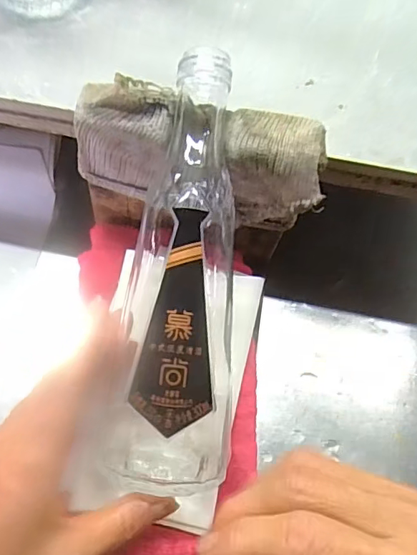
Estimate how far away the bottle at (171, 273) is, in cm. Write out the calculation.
Endpoints: (197, 48), (174, 495)
Real size ≈ 22.0 cm
Apparent size = √((197 − 174)² + (495 − 48)²) = 448 px
Focal length ≈ 510 px
Distance = focal length × real size ÷ apparent size = 510 × 22.0 ÷ 448 = 25.0 cm
